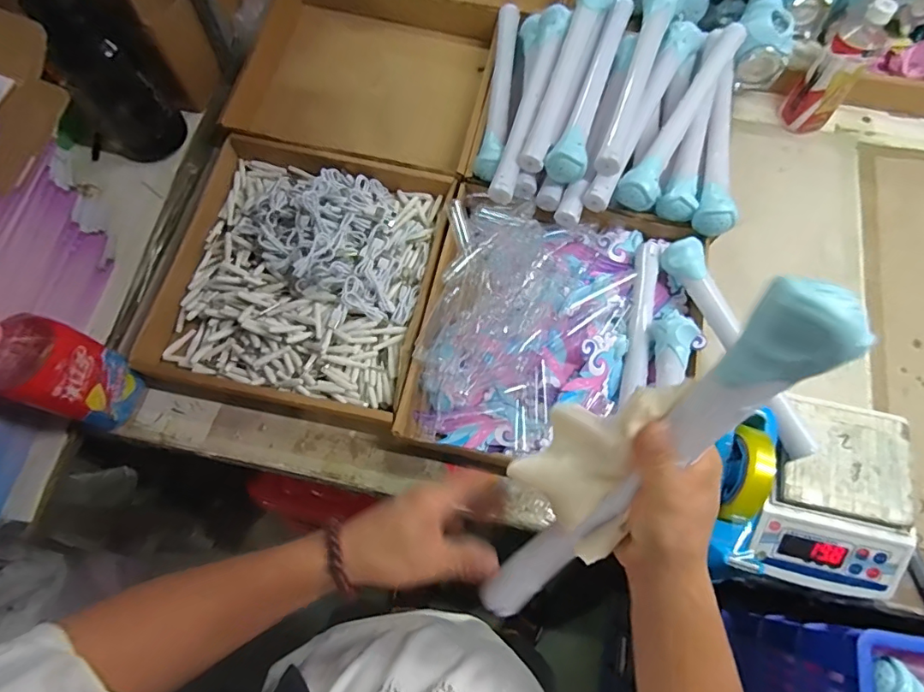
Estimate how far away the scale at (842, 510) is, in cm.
59.6
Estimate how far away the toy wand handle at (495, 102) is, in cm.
73.4
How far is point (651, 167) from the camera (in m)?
0.655
